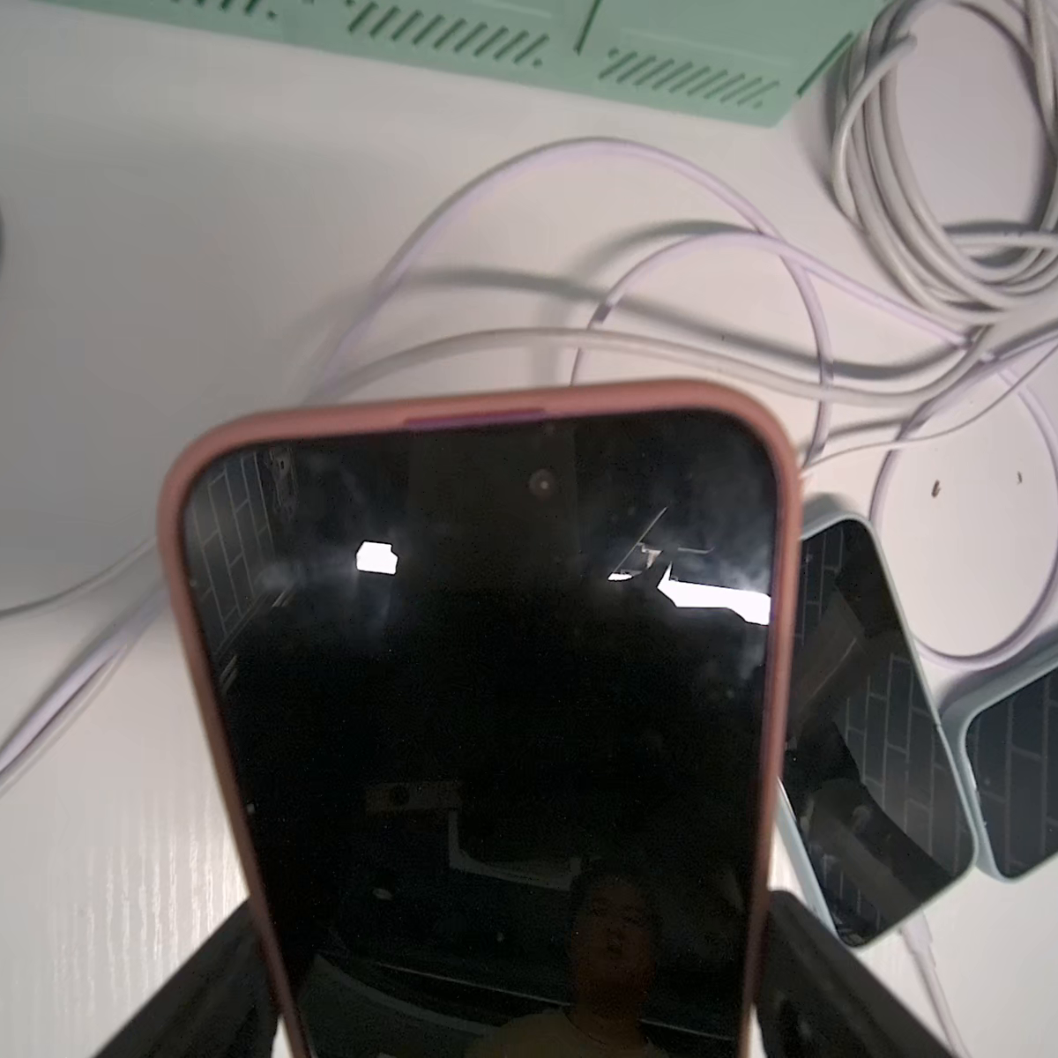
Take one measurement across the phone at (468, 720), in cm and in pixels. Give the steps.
True span ≈ 7.3 cm
Edge pixels: (204, 723), (784, 718)
Span in the image = √((784 − 204)² + (723 − 718)²) = 580 px
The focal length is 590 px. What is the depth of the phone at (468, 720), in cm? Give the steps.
Depth = focal length × true span ÷ span in the image = 590 × 7.3 ÷ 580 = 7.4 cm
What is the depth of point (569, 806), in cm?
7.8
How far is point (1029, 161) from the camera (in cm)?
24.9
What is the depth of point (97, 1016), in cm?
17.6
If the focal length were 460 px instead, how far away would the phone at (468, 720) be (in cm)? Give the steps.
Depth = focal length × true span ÷ span in the image = 460 × 7.3 ÷ 580 = 5.8 cm
